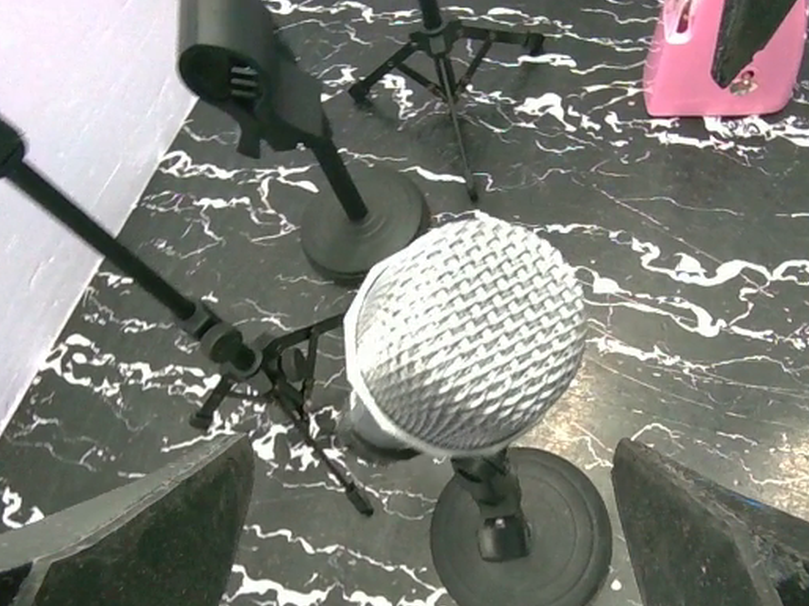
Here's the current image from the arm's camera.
Ignoring sideways offset, the tripod stand at [439, 35] is ahead of the fingertips along the approach axis by forty-two centimetres.
The depth of the silver-headed microphone at [463, 326] is eleven centimetres.
